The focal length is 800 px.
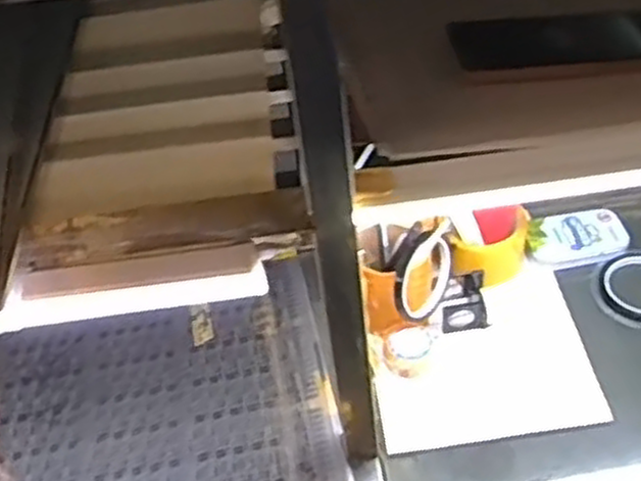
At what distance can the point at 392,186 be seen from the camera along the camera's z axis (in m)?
0.585

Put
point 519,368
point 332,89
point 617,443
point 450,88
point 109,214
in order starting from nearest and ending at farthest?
1. point 332,89
2. point 109,214
3. point 450,88
4. point 617,443
5. point 519,368

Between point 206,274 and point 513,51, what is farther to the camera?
point 513,51

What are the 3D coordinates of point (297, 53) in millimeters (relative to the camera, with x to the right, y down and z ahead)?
(-12, -102, 442)

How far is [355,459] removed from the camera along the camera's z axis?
740mm

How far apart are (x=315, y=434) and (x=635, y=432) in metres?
0.302

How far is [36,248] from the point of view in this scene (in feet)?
1.711

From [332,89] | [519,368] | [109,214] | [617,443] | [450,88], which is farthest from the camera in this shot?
[519,368]

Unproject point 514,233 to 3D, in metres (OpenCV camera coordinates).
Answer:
(0.218, -0.008, 0.891)

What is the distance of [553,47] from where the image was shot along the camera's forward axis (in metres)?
0.604

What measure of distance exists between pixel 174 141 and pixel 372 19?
182 millimetres

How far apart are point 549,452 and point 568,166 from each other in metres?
0.296

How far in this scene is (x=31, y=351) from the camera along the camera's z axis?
879 mm

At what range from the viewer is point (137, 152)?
1.917ft

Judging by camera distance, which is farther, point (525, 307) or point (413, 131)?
point (525, 307)

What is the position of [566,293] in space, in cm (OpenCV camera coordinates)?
(27.1, 5.8, 86.8)

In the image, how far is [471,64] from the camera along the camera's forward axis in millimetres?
607

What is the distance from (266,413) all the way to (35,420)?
0.236 m

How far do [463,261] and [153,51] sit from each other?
15.12 inches

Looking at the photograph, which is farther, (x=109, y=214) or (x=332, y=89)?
(x=109, y=214)

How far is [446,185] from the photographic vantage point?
58.9 cm

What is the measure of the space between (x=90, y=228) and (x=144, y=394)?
0.336 m

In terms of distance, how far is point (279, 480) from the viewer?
73.2cm
